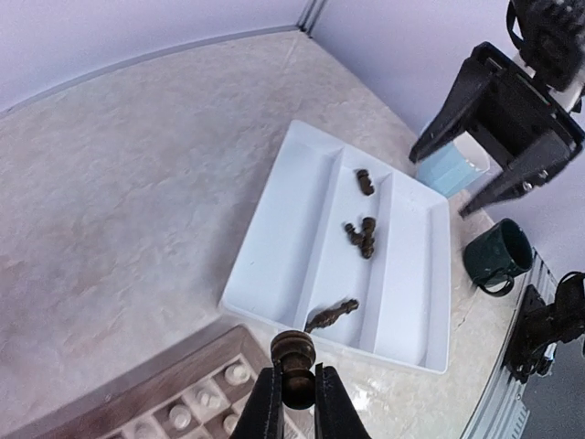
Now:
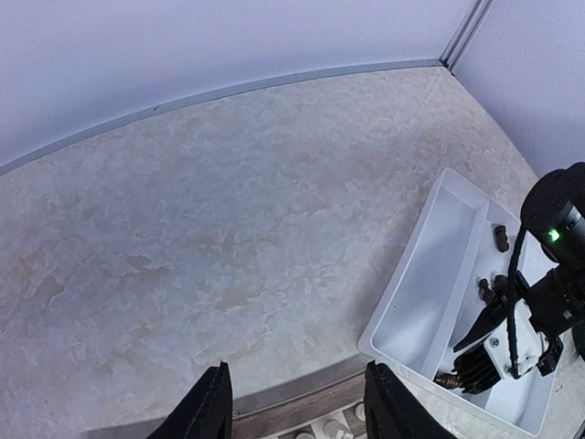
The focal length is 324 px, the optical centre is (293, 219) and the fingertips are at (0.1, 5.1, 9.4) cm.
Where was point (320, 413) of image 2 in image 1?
[189, 383]
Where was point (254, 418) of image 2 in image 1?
[123, 398]
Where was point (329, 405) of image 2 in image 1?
[196, 373]
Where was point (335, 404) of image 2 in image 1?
[203, 371]
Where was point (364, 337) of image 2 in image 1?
[224, 298]
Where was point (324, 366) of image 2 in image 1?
[188, 334]
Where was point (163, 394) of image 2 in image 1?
[40, 391]
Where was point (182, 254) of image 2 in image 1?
[36, 245]
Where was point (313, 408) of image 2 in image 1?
[180, 378]
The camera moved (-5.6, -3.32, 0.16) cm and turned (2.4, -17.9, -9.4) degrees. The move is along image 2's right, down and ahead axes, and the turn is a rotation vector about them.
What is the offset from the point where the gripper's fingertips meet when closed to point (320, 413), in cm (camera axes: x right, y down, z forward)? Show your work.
Match in image 1: (189, 383)
Lens distortion: too large to triangulate
Estimated depth ≈ 24.7 cm
Right of the camera ≈ 2.3 cm
Down from the camera ≈ 16.9 cm
From the fingertips = (right, down, depth) - fingertips = (2.3, 16.9, 24.7) - (0.1, 5.1, 9.4) = (2.2, 11.8, 15.3) cm
Would closing now pinch that exact spot? no
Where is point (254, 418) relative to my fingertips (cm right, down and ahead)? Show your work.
Match in image 1: (123, 398)
Lens distortion: too large to triangulate
Estimated depth ≈ 23.7 cm
Right of the camera ≈ -3.3 cm
Down from the camera ≈ 16.8 cm
From the fingertips = (right, down, depth) - fingertips = (-3.3, 16.8, 23.7) - (0.1, 5.1, 9.4) = (-3.4, 11.7, 14.3) cm
Would closing now pinch that exact spot? no
